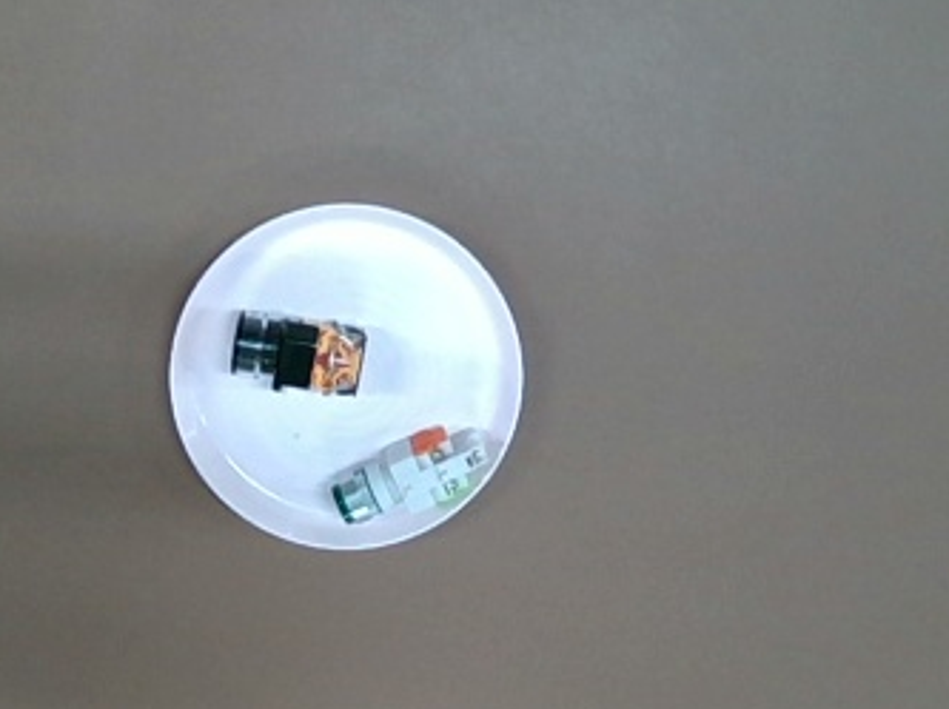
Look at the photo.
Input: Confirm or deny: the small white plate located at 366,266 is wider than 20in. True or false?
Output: False
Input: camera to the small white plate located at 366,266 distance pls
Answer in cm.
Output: 57.3cm
